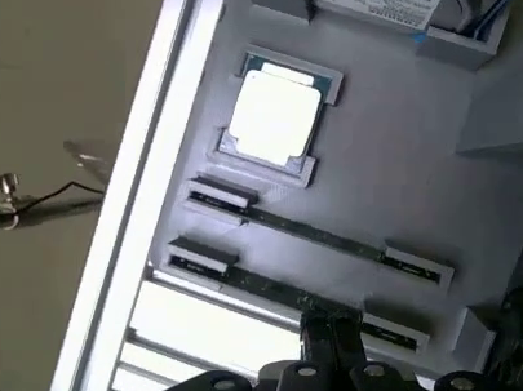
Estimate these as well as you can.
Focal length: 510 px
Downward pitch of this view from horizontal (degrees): 78 degrees
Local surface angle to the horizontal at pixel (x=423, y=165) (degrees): 0 degrees
